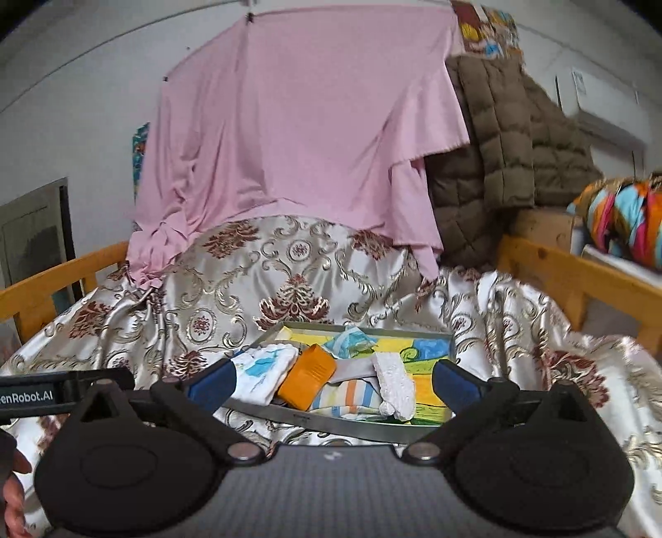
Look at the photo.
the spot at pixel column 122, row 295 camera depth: 640 millimeters
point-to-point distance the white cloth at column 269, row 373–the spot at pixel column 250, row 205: 766 millimeters
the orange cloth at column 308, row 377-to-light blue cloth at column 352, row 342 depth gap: 117 millimeters
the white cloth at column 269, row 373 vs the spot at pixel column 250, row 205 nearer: The white cloth at column 269, row 373
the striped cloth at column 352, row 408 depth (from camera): 370 millimeters
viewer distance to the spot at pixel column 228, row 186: 1059 millimeters
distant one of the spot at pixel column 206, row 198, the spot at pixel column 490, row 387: The spot at pixel column 206, row 198
